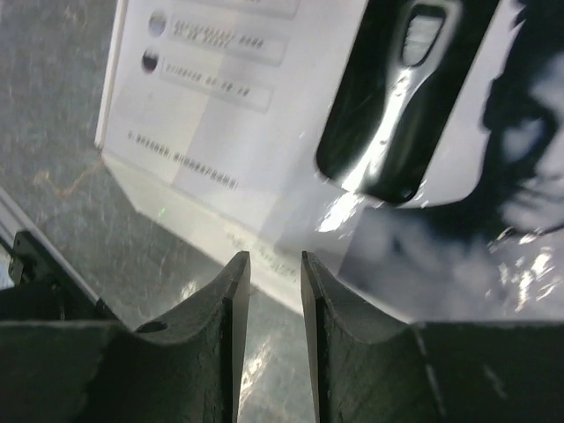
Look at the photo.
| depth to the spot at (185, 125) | 17.9 centimetres |
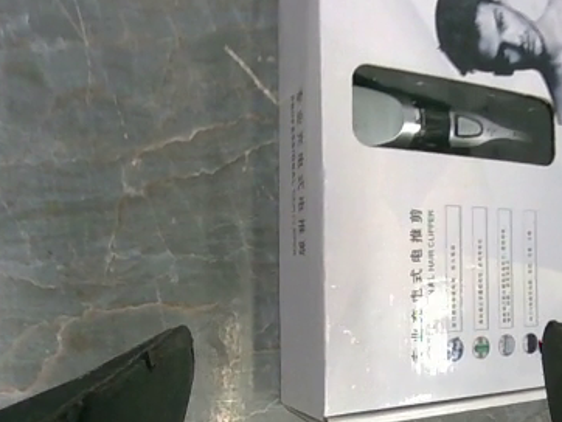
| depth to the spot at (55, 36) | 33.8 centimetres |
